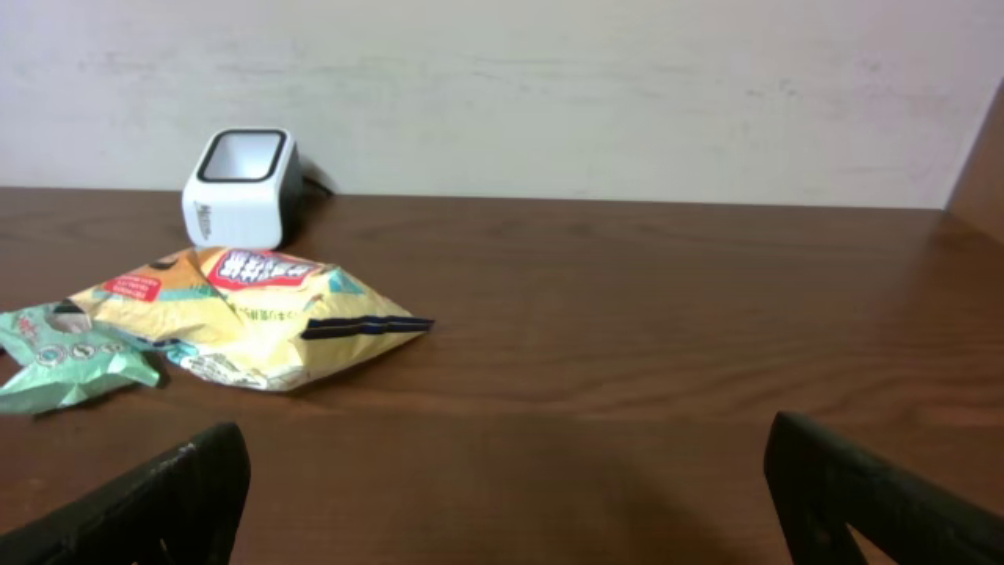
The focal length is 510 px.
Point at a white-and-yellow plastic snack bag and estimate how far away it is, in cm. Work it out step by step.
Pixel: (262, 319)
Edge pixels: (81, 293), (405, 341)
Size in the image = √((405 − 81)² + (341 − 293)²) = 328 px
Physical size ≈ 22.3 cm
Depth = focal length × physical size ÷ size in the image = 510 × 22.3 ÷ 328 = 34.7 cm
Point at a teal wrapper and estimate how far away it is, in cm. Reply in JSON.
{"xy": [79, 361], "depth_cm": 31.1}
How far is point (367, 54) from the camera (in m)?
0.534
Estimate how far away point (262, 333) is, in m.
0.323
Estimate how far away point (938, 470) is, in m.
0.290
